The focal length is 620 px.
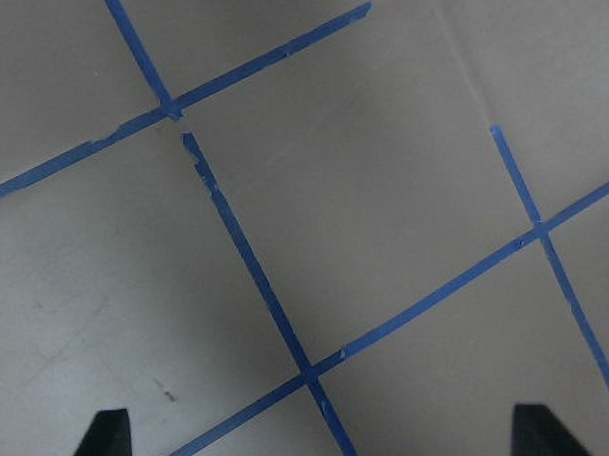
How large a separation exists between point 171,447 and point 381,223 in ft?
0.792

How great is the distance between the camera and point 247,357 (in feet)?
1.625

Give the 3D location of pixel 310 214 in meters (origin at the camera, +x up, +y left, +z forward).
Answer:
(0.011, -0.005, 0.501)

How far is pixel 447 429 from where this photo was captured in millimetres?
550

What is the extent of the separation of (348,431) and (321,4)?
1.140ft

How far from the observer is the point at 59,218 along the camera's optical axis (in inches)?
17.61

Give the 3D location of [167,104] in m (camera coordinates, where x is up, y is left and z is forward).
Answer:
(0.094, 0.103, 0.462)

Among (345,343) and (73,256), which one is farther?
(345,343)

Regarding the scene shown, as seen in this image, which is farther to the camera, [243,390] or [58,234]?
[243,390]

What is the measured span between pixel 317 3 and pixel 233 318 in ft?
0.847

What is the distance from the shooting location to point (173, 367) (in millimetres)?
480

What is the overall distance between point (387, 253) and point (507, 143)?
0.145m

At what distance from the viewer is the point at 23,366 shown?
44.9 centimetres

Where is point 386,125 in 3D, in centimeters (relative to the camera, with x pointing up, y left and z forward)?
(8.4, -6.7, 51.3)

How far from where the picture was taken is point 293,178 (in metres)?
0.494

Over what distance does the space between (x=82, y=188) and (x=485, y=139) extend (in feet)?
1.095

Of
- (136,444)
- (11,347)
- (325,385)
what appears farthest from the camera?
(325,385)

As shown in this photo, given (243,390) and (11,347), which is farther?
(243,390)

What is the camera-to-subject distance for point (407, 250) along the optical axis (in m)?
0.527

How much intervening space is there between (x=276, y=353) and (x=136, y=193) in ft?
0.551

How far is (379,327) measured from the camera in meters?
0.525

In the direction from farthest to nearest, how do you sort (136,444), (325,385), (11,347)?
(325,385) → (136,444) → (11,347)

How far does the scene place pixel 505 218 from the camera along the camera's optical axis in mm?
551
